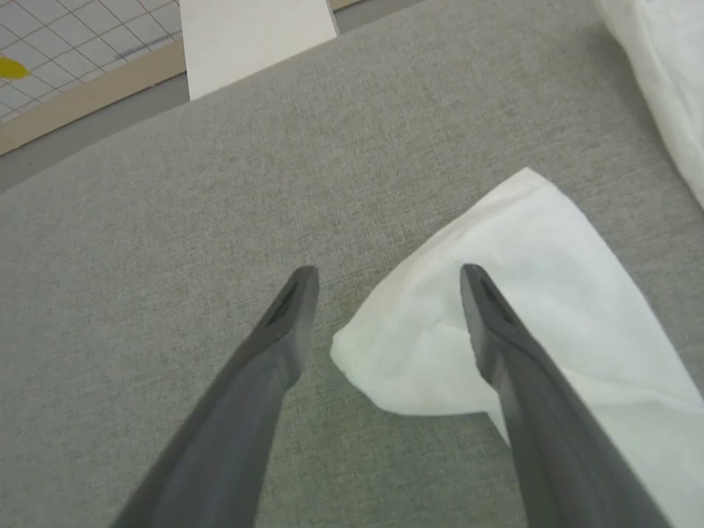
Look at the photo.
In this image, the depth of the spot at column 375, row 135 is roughly 165mm.
In terms of distance to the camera, between the cuff @ column 495, row 242 and the white panel @ column 251, row 35 the larger belongs to the white panel.
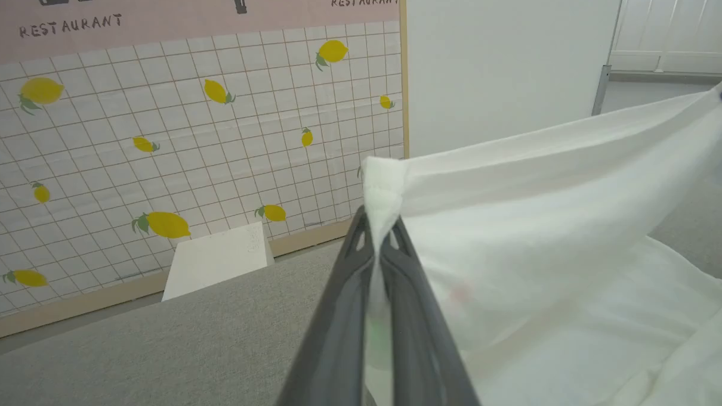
In this image, the depth of the spot at column 211, row 322 is roughly 301mm.
In terms of distance to the camera, between the lemon-print backdrop @ column 166, row 137 and the bare white wall @ column 506, row 59 the larger belongs to the bare white wall.
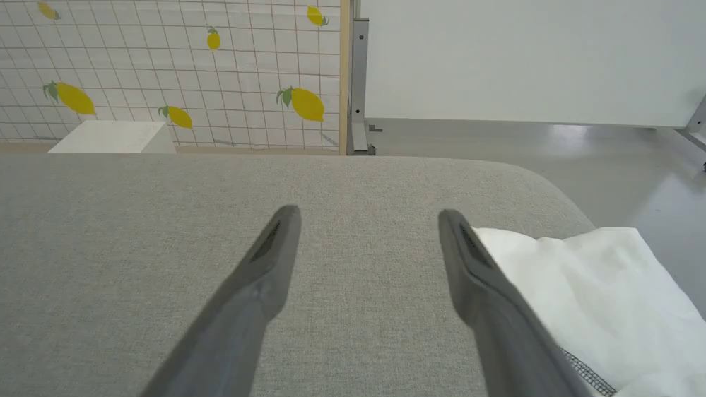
In this image, the depth of the spot at column 62, row 210 is roughly 328mm.
In terms of distance to the camera, between the spot at column 687, row 342 and the spot at column 276, row 290 the larger belongs to the spot at column 687, row 342.
